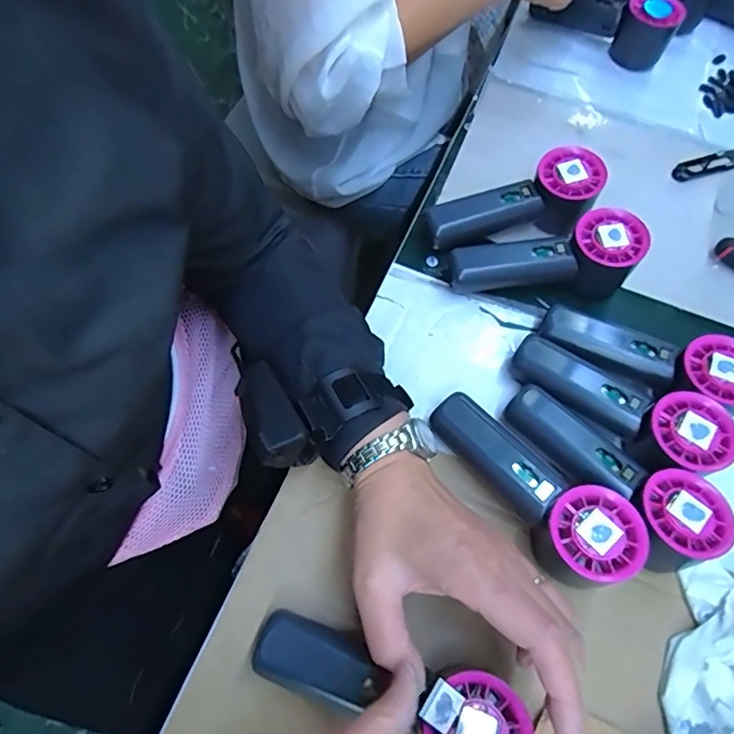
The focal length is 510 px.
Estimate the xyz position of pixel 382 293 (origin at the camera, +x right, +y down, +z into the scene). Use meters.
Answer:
(0.013, -0.063, 0.436)

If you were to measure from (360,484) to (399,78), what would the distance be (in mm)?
415

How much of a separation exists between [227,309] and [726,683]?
0.404 meters

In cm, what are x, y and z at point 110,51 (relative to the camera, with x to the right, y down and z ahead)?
(-10.0, -12.4, 20.0)

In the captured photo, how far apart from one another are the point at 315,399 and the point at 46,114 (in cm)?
20.7

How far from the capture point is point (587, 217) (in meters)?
0.425

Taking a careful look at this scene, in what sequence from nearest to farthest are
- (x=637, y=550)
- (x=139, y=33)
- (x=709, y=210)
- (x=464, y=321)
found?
(x=139, y=33) < (x=637, y=550) < (x=464, y=321) < (x=709, y=210)

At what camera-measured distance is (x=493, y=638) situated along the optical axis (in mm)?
341

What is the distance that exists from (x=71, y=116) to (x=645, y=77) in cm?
62.3

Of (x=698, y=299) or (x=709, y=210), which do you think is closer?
(x=698, y=299)

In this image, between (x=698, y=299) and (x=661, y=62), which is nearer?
(x=698, y=299)

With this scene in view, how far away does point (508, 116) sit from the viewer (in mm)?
525

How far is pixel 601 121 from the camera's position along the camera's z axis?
54.5 cm

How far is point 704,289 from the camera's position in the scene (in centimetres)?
45.9

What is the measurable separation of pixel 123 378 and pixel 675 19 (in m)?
0.651

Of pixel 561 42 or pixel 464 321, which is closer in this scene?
pixel 464 321

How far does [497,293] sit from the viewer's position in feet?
1.439

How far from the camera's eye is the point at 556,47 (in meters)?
0.590

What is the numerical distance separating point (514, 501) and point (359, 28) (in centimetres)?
42.5

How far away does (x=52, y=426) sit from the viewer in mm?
223

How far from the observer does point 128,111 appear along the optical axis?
21.5 centimetres

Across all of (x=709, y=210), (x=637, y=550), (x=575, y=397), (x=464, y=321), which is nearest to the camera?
(x=637, y=550)

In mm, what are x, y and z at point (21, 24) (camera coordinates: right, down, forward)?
(-120, -118, 177)
